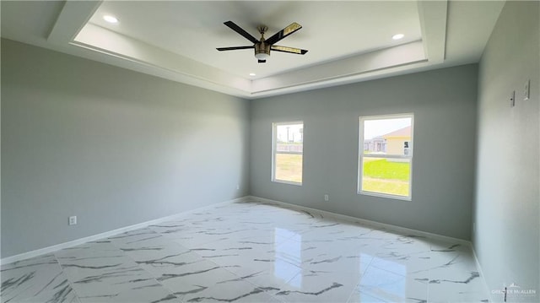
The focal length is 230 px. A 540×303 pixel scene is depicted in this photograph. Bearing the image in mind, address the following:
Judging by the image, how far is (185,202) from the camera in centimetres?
465

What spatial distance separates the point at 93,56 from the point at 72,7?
1.32m

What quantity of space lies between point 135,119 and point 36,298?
101 inches

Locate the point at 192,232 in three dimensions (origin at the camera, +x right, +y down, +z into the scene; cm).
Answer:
(-125, 131, 378)

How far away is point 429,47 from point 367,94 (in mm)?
1521

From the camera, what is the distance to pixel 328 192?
4.76 metres

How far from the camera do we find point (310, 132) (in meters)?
5.00

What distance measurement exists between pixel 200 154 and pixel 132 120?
1465 millimetres

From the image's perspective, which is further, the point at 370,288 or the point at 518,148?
the point at 370,288

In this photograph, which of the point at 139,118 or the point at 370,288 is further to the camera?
the point at 139,118

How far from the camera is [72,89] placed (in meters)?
3.19

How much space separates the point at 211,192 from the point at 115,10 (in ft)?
11.8

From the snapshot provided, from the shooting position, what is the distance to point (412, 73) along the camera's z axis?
3791 mm

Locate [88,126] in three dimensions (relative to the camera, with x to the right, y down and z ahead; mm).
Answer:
(-2617, -364, 3354)

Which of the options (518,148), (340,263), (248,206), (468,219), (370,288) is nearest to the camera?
(518,148)

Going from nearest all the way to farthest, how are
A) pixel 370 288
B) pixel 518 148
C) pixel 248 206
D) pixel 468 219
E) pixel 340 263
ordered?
pixel 518 148
pixel 370 288
pixel 340 263
pixel 468 219
pixel 248 206

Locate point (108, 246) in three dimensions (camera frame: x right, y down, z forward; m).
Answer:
(-2.25, 1.31, 3.24)

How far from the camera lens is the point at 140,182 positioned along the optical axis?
397cm

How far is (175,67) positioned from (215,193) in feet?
9.08

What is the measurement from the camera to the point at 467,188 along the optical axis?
3.35 metres

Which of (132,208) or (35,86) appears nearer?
(35,86)

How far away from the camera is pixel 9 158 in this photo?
2.74 m

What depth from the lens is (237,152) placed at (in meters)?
5.78
